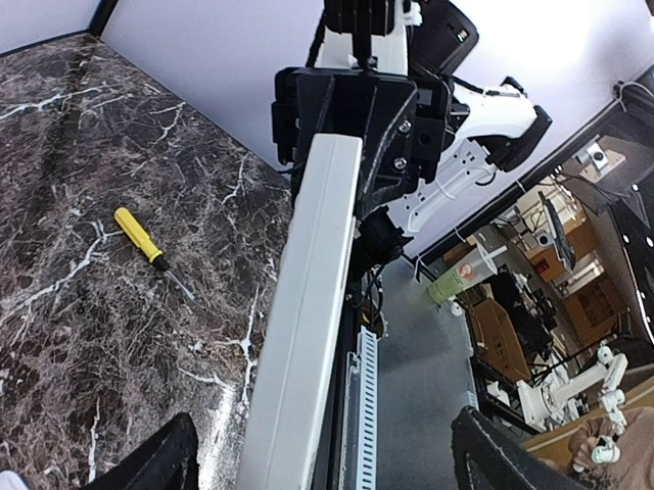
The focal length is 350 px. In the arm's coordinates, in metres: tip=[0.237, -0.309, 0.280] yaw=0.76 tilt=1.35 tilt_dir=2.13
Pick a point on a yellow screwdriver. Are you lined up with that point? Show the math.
Yellow screwdriver: at (124, 216)
Where the gripper would land if it went straight down: (126, 483)
Offset right in the picture ≈ -0.104 m
Offset up in the picture ≈ 0.278 m
Picture right, in the arm's axes = (cos(yaw), sin(yaw)) = (cos(0.76), sin(0.76)) = (0.725, 0.689)
Picture up, in the arm's axes = (-sin(yaw), cos(yaw)) = (-0.689, 0.725)
Move = offset right × picture right + offset up × picture up = -0.104 × (0.725, 0.689) + 0.278 × (-0.689, 0.725) = (-0.267, 0.130) m
Goal = tip + move = (0.237, -0.309) + (-0.267, 0.130) = (-0.030, -0.179) m
Distance to move = √((-0.267)² + 0.130²) = 0.297 m
Lined up (within 0.02 m)? 0.297 ≥ 0.02, so no
